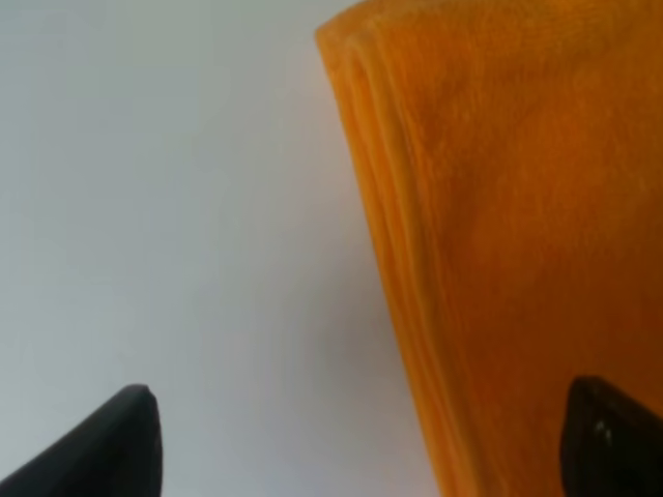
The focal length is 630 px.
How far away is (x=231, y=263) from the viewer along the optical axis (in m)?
0.185

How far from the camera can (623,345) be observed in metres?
0.158

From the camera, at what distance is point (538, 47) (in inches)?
6.39

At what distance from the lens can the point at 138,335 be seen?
0.596 feet

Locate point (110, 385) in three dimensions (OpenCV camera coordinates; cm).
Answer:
(-6.2, 4.0, 17.9)

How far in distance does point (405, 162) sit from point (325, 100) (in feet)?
0.154

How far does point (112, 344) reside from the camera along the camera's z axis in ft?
0.594

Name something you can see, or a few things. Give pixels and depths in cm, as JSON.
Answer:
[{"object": "towel", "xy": [497, 207], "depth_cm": 16.0}]

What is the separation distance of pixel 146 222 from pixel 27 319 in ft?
0.141

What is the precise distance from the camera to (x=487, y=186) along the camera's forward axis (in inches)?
6.28

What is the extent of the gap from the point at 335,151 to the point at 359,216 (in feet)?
0.070

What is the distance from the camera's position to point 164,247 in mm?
185

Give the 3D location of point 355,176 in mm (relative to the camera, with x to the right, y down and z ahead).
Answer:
(8, -21, 191)

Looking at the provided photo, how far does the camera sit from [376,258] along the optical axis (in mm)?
174

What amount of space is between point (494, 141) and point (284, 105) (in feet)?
0.220
